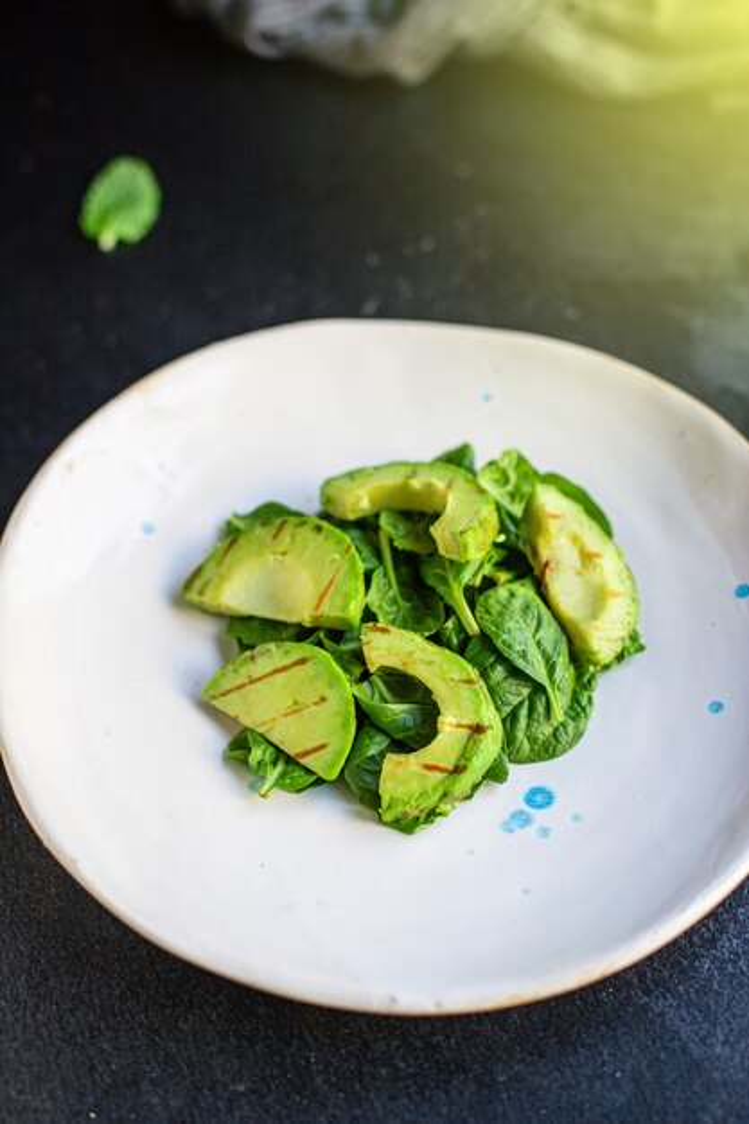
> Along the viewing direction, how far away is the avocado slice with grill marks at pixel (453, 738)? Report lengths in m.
0.712
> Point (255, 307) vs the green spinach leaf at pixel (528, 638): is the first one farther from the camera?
yes
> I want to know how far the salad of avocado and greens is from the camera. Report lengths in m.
0.754
